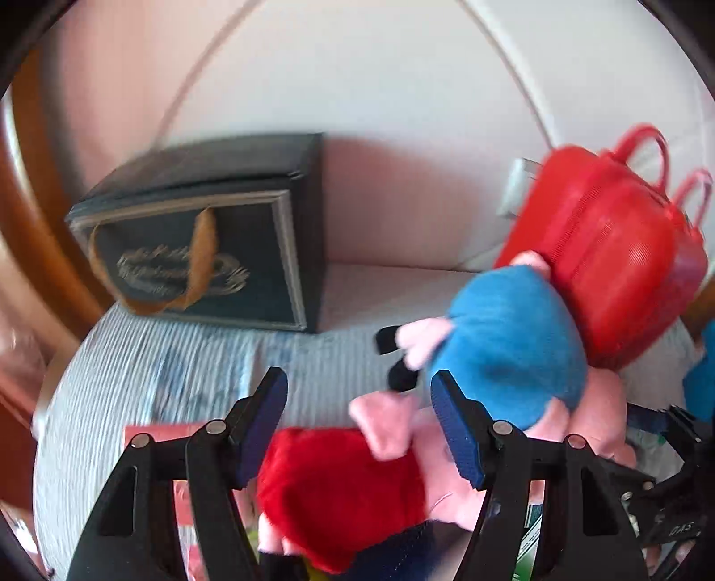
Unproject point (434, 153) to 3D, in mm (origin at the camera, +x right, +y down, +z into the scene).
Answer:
(83, -158, 253)

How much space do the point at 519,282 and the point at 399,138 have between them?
0.641 feet

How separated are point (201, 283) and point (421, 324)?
18.8 cm

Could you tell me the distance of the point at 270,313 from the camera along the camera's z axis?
26.7 cm

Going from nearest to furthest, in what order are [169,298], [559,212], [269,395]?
[269,395]
[559,212]
[169,298]

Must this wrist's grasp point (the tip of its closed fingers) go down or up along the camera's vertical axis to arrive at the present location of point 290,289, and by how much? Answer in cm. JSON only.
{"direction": "up", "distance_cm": 4.6}

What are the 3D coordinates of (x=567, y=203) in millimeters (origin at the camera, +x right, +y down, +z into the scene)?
(135, -63, 129)

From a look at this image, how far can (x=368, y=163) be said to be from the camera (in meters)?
0.27

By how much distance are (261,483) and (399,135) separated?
31.3cm

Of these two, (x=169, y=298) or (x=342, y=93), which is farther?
(x=169, y=298)

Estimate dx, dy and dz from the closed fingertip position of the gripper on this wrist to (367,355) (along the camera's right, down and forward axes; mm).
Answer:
(11, 19, 147)

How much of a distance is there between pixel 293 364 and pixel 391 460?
156 mm

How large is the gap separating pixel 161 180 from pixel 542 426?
1.025 feet

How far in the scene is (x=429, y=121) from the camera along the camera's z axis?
0.23 meters

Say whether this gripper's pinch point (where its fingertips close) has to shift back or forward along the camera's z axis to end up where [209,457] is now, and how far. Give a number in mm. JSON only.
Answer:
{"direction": "back", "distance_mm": 73}

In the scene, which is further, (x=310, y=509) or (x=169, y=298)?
(x=169, y=298)

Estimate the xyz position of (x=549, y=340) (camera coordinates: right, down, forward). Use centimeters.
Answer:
(10.3, 2.0, 11.9)

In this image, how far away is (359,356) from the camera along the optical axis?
277mm

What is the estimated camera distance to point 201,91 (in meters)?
0.19

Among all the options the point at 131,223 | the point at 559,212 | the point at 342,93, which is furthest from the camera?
the point at 342,93

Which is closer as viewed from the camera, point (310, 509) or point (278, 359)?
point (310, 509)

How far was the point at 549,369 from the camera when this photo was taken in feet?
0.38

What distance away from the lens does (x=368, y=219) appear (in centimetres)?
32.1

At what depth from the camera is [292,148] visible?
0.20 m

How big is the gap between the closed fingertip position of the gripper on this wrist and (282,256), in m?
0.12

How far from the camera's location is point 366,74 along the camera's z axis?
192 millimetres

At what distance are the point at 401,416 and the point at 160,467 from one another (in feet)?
0.42
